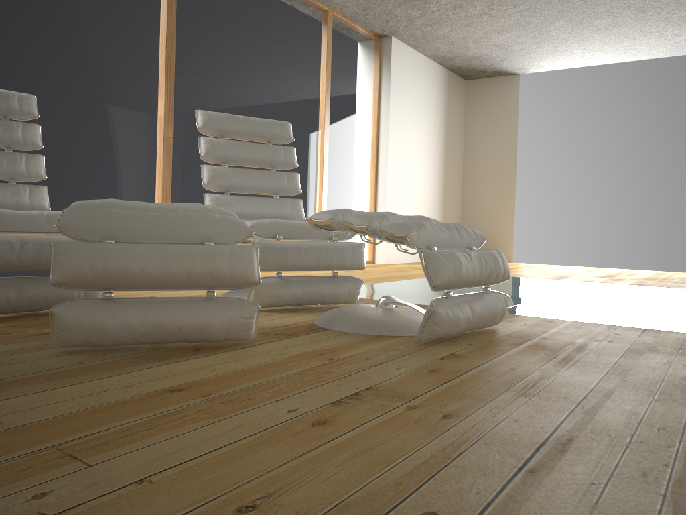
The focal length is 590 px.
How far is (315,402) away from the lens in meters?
1.23

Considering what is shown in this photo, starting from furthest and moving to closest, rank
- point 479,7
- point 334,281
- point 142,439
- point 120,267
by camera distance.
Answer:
point 479,7 → point 334,281 → point 120,267 → point 142,439

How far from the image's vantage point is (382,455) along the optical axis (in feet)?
3.11

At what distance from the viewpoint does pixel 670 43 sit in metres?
6.33

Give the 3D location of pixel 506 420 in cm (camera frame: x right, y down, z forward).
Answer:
(32, 35, 115)

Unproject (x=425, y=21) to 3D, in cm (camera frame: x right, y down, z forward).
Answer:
(82, -216, 591)

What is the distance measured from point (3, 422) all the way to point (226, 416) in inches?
15.2

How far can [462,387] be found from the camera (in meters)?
1.38

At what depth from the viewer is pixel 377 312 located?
2.18 metres

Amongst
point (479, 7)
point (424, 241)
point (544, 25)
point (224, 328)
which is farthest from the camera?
point (544, 25)

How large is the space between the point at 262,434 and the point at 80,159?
3.02m

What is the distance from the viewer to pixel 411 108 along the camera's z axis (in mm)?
6804

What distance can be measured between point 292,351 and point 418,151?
18.2ft

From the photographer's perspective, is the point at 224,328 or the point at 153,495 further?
the point at 224,328

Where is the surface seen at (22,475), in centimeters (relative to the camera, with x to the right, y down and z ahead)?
(-45, 33, 83)

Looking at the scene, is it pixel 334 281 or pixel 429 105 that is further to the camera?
pixel 429 105

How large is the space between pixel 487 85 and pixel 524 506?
25.4ft

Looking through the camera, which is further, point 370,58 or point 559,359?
point 370,58

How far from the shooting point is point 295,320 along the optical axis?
2.30 meters

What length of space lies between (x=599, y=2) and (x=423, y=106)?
228 centimetres

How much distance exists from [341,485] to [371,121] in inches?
227

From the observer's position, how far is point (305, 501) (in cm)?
78

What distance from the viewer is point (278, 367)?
5.00 feet
